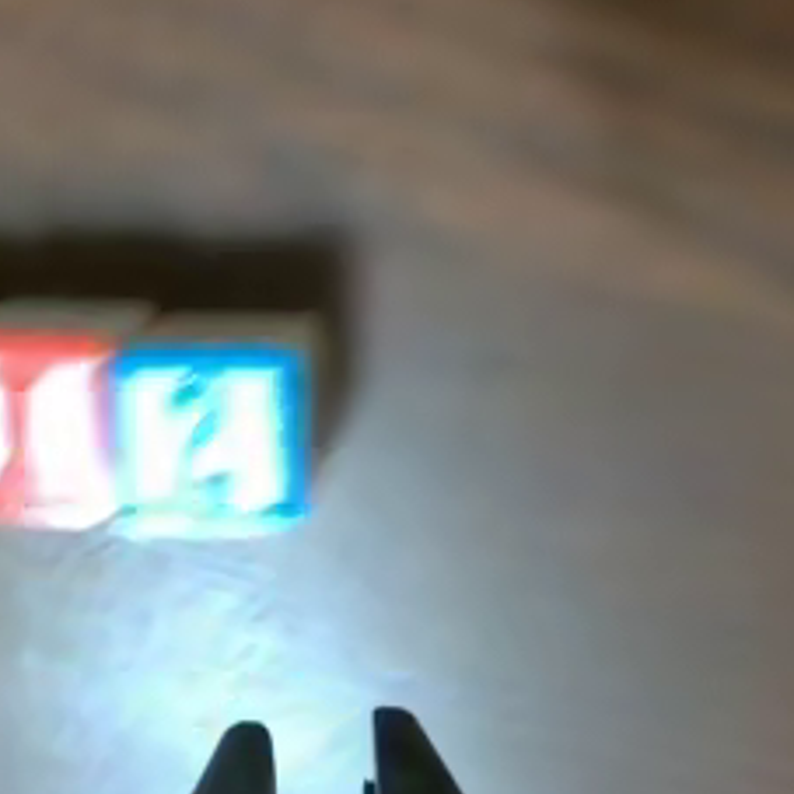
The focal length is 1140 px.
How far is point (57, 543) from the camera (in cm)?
21.7
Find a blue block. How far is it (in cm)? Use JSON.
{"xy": [208, 393], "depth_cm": 17.2}
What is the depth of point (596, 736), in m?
0.210
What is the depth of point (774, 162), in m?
0.181
